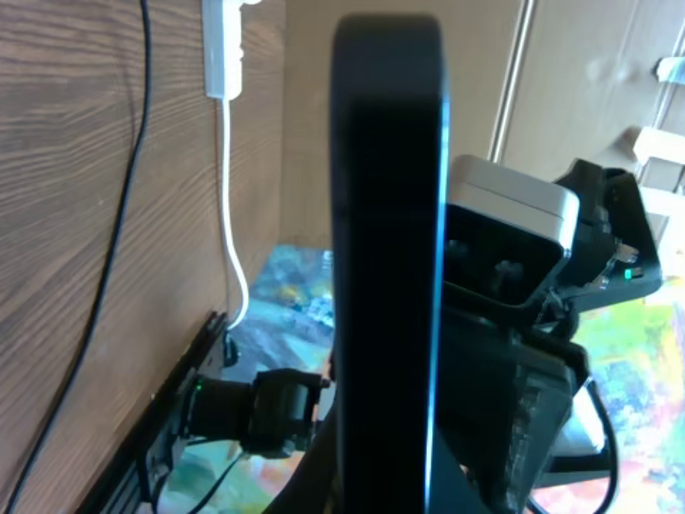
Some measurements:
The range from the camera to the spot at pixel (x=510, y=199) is 14 cm.
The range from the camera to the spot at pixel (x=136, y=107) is 40 cm.
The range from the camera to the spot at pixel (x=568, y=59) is 83 cm.
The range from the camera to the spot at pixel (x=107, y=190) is 37 cm.
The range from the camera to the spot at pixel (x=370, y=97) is 5 cm.
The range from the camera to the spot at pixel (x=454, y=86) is 87 cm.
